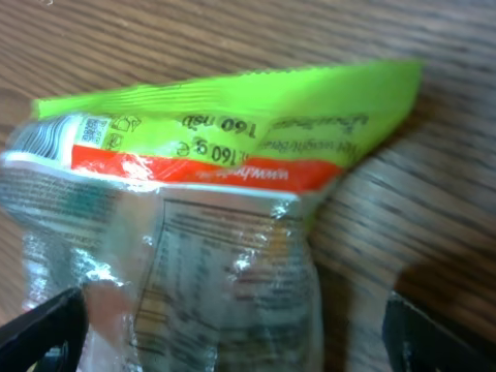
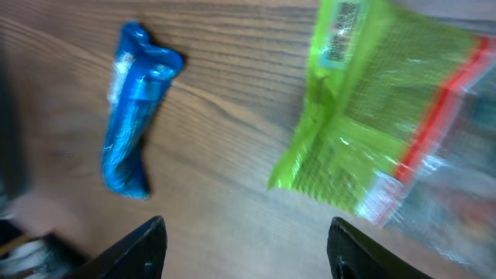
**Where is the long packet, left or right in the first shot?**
Left.

